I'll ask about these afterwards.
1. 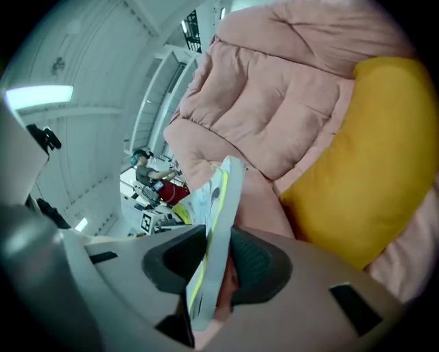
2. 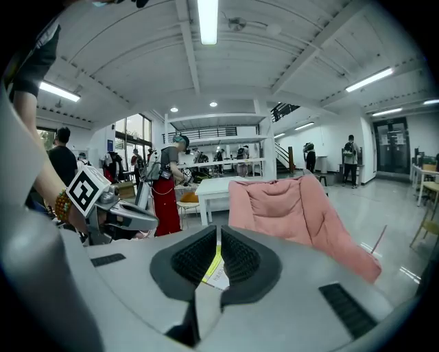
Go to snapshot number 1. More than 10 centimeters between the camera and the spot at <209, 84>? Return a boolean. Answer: true
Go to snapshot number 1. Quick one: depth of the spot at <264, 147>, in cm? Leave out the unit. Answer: 28.5
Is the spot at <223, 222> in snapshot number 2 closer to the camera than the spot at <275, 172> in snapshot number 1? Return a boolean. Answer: false
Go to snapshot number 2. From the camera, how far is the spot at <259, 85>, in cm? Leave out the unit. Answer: 208.1
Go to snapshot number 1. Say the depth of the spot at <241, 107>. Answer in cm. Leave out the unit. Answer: 30.9
